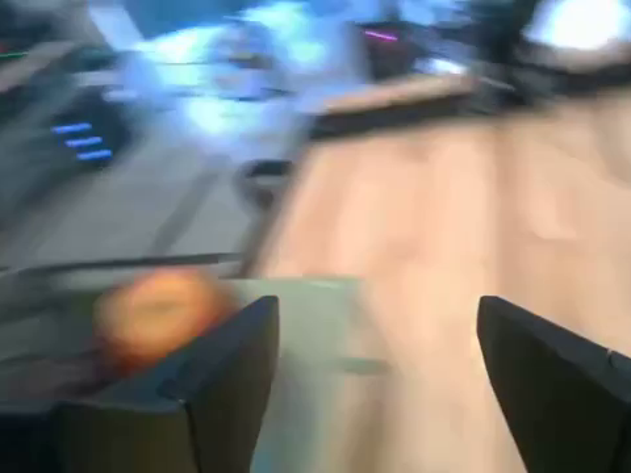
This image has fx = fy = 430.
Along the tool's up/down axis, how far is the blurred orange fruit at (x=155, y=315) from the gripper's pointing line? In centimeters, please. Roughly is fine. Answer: 5cm down
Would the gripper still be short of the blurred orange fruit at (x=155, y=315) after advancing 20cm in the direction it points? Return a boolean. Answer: False
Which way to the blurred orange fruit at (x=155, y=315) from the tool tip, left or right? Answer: Left
